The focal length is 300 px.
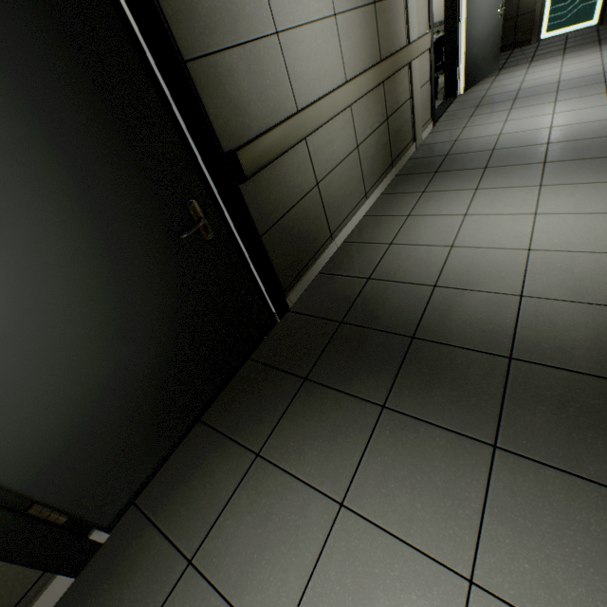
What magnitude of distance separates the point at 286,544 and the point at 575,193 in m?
3.20

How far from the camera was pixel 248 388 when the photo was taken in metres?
1.95

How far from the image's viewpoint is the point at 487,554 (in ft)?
3.52

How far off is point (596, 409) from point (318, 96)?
258 cm

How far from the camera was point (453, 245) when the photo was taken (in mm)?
2424

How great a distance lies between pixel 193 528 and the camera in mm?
1423

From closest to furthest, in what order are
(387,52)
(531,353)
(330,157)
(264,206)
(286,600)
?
(286,600), (531,353), (264,206), (330,157), (387,52)

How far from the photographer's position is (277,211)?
2178mm

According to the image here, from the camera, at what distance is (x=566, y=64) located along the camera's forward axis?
5.14 meters

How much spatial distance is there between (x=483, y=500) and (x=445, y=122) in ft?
17.4

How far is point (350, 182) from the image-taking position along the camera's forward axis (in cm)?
296

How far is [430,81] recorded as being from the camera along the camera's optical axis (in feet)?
14.3

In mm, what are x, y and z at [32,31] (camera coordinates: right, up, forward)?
(-922, 925, 1033)

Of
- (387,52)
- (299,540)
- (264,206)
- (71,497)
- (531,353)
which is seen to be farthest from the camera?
(387,52)

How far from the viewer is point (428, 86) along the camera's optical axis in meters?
4.35

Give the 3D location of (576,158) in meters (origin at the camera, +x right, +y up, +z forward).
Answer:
(2.55, 1.36, 2.84)

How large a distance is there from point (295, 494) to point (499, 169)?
11.5ft

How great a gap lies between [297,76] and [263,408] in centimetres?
225

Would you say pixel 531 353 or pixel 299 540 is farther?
pixel 531 353

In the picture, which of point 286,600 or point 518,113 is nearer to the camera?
point 286,600

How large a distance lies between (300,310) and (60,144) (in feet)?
5.45

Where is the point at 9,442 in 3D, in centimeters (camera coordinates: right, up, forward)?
(-111, -53, 115)

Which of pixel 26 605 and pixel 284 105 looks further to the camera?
pixel 284 105
